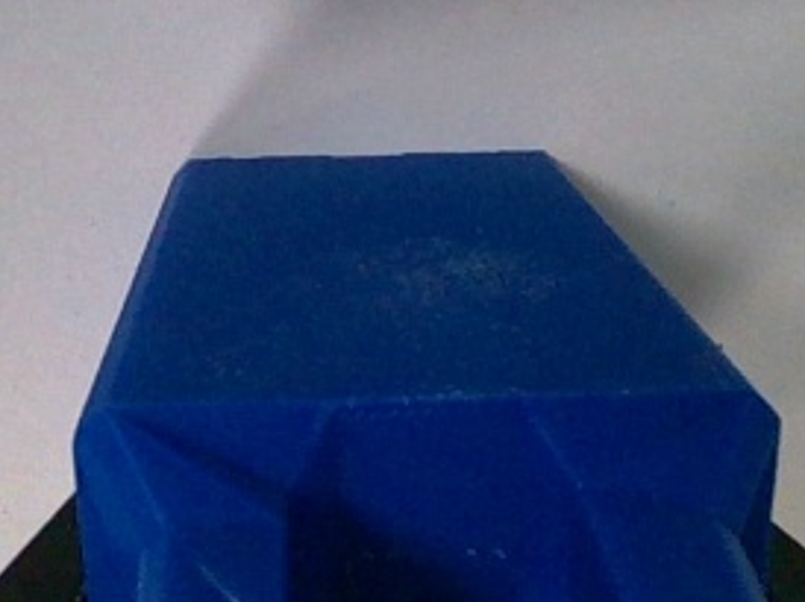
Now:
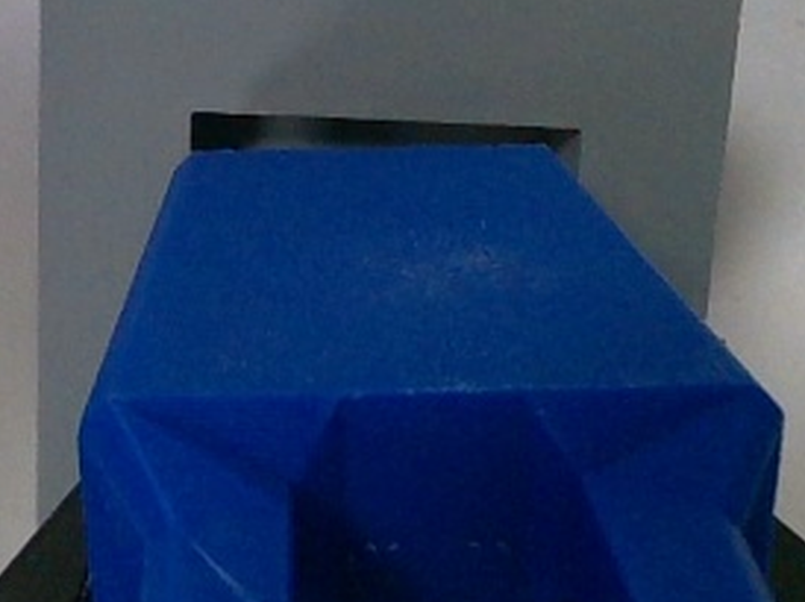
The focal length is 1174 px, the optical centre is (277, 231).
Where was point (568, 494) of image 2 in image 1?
on the gripper
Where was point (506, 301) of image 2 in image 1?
on the gripper
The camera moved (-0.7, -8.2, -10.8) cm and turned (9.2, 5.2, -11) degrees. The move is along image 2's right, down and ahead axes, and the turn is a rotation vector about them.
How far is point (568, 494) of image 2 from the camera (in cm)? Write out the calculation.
In image 1: it moves with the camera, so can't triangulate
Depth ≈ 7.0 cm
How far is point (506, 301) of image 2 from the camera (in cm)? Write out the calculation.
In image 1: it moves with the camera, so can't triangulate
Depth ≈ 8.5 cm
